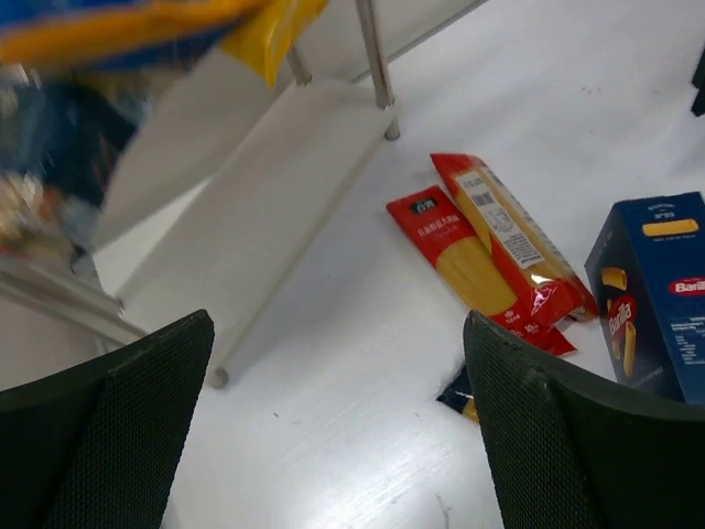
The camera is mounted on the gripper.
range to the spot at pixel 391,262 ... 60.4 cm
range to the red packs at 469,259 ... 54.8 cm
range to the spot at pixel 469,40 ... 77.6 cm
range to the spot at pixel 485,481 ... 45.7 cm
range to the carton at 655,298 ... 37.0 cm
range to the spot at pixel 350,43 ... 75.5 cm
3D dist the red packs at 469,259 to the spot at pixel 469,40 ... 46.6 cm
